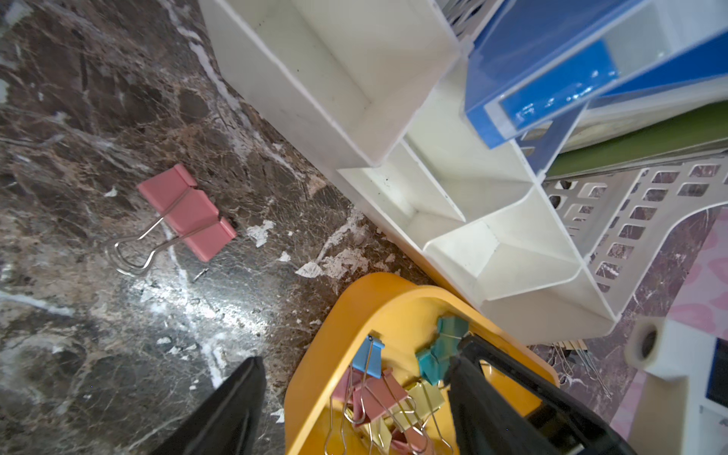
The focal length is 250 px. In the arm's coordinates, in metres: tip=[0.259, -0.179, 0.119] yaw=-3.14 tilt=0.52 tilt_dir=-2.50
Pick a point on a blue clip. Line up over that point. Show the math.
Blue clip: pixel (370, 349)
Where the gripper would land: (295, 276)
Gap right in the picture ≈ 0.055 m
Gap up in the picture ≈ -0.061 m
Picture right, in the arm's axes = (cos(yaw), sin(yaw)) = (cos(-3.14), sin(-3.14)) = (-1.000, -0.002)
Picture up, in the arm's axes = (-sin(yaw), cos(yaw)) = (0.002, -1.000)
Move = gap right × picture right + gap up × picture up = 0.055 × (-1.000, -0.002) + (-0.061) × (0.002, -1.000) = (-0.055, 0.061) m
New position = tip + move = (0.259, -0.179) + (-0.055, 0.061) = (0.204, -0.118) m
Length of the move = √((-0.055)² + 0.061²) = 0.082 m
Lined up before the move (within 0.02 m)? 0.082 ≥ 0.02, so no
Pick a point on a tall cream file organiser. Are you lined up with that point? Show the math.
Tall cream file organiser: pixel (337, 67)
Where the gripper would land: (295, 276)
Gap right in the picture ≈ 0.032 m
Gap up in the picture ≈ 0.138 m
Picture right, in the arm's axes = (cos(yaw), sin(yaw)) = (cos(-3.14), sin(-3.14)) = (-1.000, -0.002)
Picture up, in the arm's axes = (-sin(yaw), cos(yaw)) = (0.002, -1.000)
Move = gap right × picture right + gap up × picture up = 0.032 × (-1.000, -0.002) + 0.138 × (0.002, -1.000) = (-0.032, -0.138) m
New position = tip + move = (0.259, -0.179) + (-0.032, -0.138) = (0.227, -0.317) m
Length of the move = √((-0.032)² + (-0.138)²) = 0.142 m
Lined up (within 0.02 m)? 0.142 ≥ 0.02, so no
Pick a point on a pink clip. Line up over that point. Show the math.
Pink clip: pixel (183, 204)
Where the gripper would land: (295, 276)
Gap right in the picture ≈ -0.064 m
Gap up in the picture ≈ 0.054 m
Picture right, in the arm's axes = (cos(yaw), sin(yaw)) = (cos(-3.14), sin(-3.14)) = (-1.000, -0.002)
Picture up, in the arm's axes = (-sin(yaw), cos(yaw)) = (0.002, -1.000)
Move = gap right × picture right + gap up × picture up = -0.064 × (-1.000, -0.002) + 0.054 × (0.002, -1.000) = (0.064, -0.054) m
New position = tip + move = (0.259, -0.179) + (0.064, -0.054) = (0.323, -0.233) m
Length of the move = √(0.064² + (-0.054)²) = 0.084 m
Lined up before the move (within 0.02 m)? 0.084 ≥ 0.02, so no
